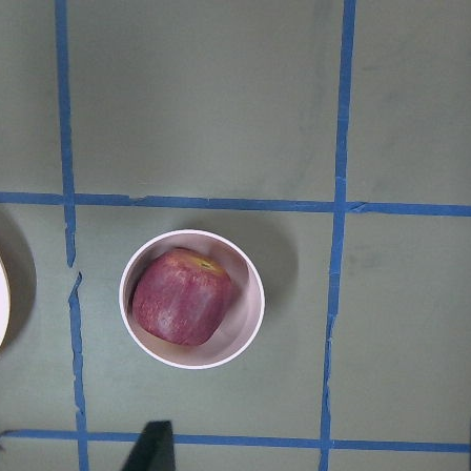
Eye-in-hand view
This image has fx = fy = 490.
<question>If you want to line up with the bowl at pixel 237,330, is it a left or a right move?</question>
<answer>left</answer>
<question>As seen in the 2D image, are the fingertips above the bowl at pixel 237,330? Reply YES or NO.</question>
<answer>NO</answer>
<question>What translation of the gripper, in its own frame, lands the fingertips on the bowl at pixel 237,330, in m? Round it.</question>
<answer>0.06 to the left, 0.04 down, 0.28 forward</answer>
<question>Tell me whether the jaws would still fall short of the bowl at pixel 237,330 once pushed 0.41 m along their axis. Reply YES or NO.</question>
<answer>NO</answer>
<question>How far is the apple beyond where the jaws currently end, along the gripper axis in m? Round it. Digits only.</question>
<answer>0.24</answer>
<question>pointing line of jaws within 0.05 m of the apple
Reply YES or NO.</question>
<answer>NO</answer>
